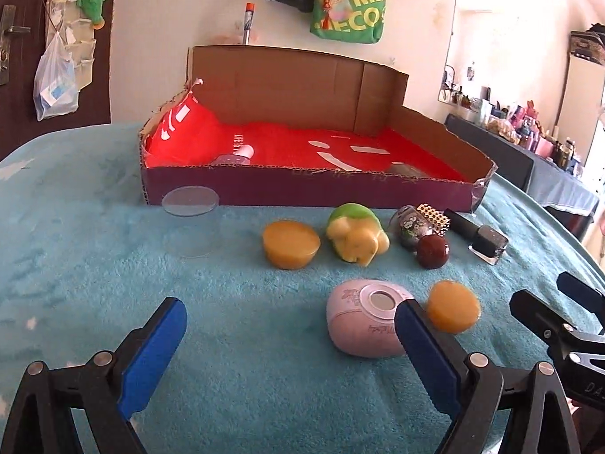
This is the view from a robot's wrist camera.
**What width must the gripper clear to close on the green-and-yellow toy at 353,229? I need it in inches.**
roughly 1.4 inches

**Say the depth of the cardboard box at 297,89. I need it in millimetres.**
roughly 411 millimetres

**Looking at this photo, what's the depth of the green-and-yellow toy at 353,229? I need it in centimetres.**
roughly 17.5 centimetres

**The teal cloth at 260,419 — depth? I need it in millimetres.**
roughly 92 millimetres

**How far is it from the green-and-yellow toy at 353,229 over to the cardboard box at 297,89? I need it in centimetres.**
roughly 32.8 centimetres

